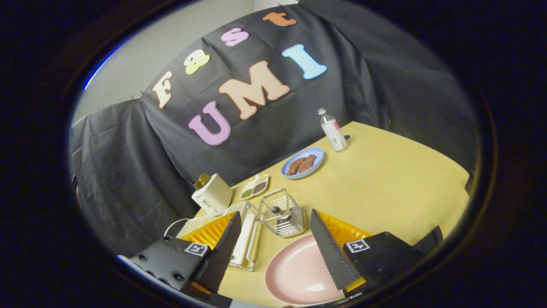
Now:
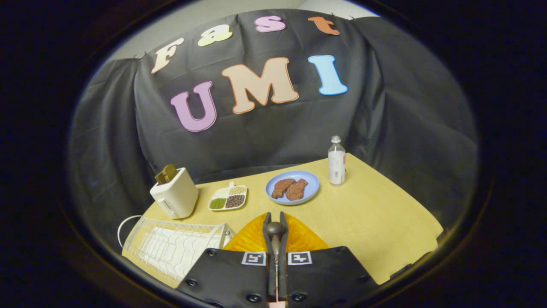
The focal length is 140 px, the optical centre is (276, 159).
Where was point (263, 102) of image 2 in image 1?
[262, 103]
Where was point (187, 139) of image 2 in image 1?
[214, 153]
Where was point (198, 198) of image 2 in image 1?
[233, 195]
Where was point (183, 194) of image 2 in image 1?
[218, 192]
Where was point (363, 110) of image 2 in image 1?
[350, 80]
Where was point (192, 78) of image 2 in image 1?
[198, 102]
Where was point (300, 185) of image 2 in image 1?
[309, 160]
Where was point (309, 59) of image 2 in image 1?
[283, 54]
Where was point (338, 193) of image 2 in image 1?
[344, 158]
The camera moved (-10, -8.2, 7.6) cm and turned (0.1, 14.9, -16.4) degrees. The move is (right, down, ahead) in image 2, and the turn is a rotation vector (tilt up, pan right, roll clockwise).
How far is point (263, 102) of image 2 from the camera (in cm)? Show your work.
Same point in image 1: (262, 103)
Lens distortion: too large to triangulate
Estimated depth ≈ 66.5 cm
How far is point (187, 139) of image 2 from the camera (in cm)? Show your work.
Same point in image 1: (214, 153)
Lens distortion: too large to triangulate
Estimated depth ≈ 70.3 cm
